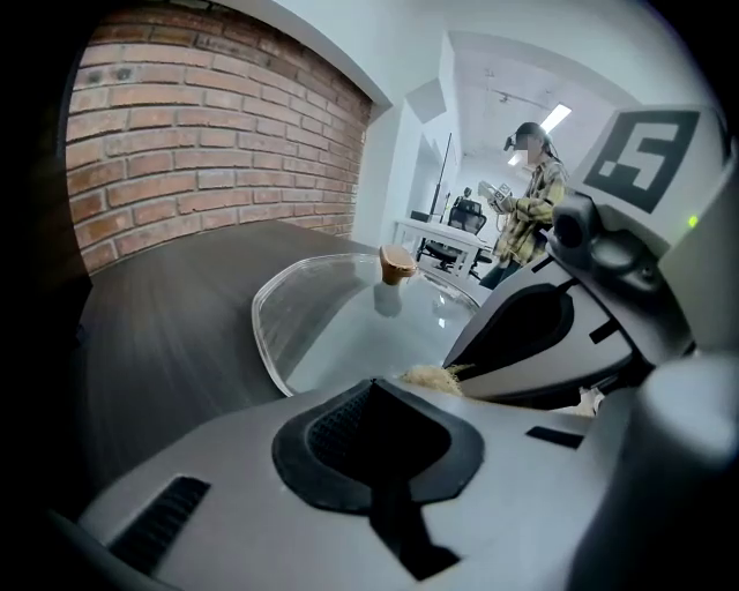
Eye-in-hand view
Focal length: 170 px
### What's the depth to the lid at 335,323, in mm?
Its depth is about 182 mm.

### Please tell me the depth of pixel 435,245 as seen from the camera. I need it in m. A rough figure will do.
Roughly 1.96 m.

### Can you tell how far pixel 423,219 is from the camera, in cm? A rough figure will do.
135 cm.

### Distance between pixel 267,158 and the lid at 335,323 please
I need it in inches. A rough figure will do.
Around 25 in.

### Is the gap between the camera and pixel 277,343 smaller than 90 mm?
no

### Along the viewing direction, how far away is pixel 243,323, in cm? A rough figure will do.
I'd estimate 16 cm.

